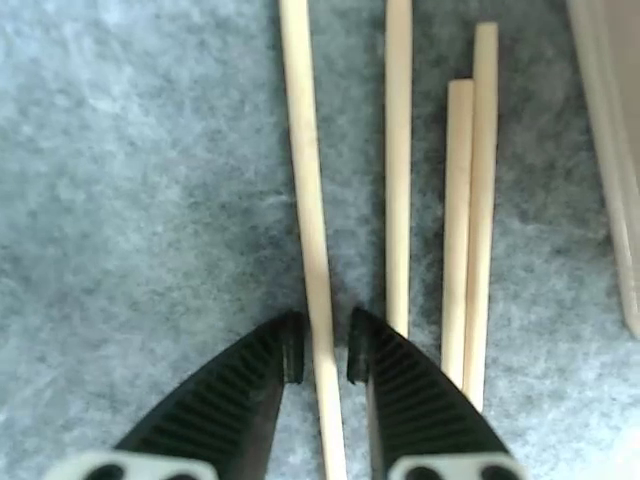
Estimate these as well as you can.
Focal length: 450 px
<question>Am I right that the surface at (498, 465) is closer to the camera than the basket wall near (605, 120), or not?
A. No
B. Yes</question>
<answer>B.</answer>
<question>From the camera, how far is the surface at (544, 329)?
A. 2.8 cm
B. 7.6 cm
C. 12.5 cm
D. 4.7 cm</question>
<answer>C.</answer>
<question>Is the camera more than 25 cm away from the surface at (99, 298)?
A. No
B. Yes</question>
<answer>A.</answer>
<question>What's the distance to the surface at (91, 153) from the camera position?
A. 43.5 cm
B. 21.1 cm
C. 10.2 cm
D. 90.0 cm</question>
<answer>C.</answer>
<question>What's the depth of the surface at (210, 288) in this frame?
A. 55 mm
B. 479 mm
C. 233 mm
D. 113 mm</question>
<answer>D.</answer>
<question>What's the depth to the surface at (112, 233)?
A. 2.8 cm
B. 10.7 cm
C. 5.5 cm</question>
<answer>B.</answer>
